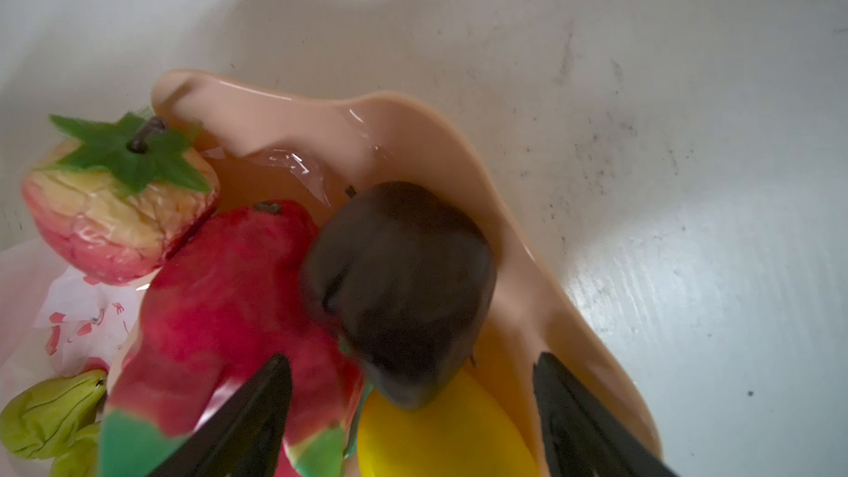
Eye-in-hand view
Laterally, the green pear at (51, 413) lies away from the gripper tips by thirty-three centimetres to the left.
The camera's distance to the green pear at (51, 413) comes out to twenty-nine centimetres.
